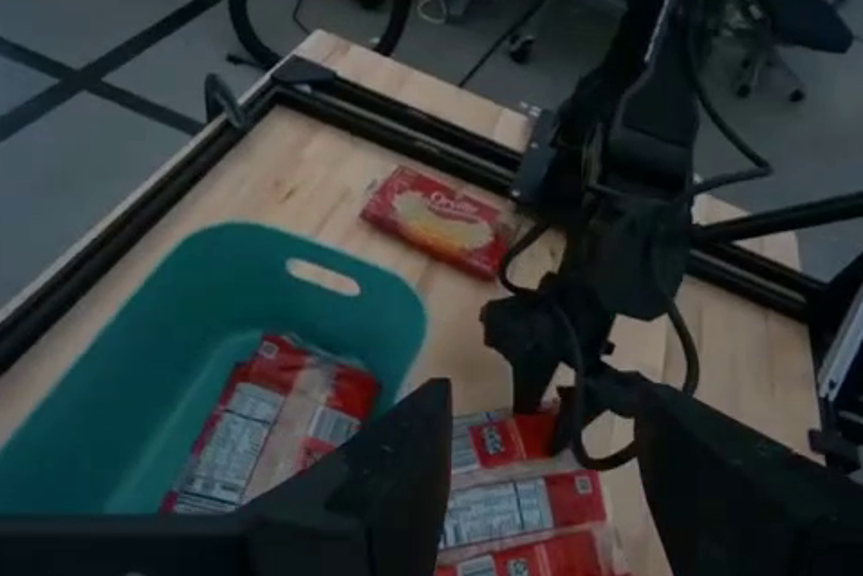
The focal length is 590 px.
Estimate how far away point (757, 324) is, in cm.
73.1
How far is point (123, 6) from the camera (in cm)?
209.3
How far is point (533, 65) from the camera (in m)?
2.74
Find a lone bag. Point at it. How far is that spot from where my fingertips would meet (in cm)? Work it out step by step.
Where the fingertips would meet: at (552, 411), depth ≈ 11.0 cm
Lone bag: at (441, 219), depth ≈ 65.2 cm
Ahead = object depth - fingertip depth = 65.2 - 11.0 = 54.2 cm
Right of the fingertips ≈ -7.4 cm
Down from the fingertips ≈ -11.9 cm
Total distance = √(ahead² + right² + down²) = √(54.2² + (-7.4)² + (-11.9)²) = 56.0 cm
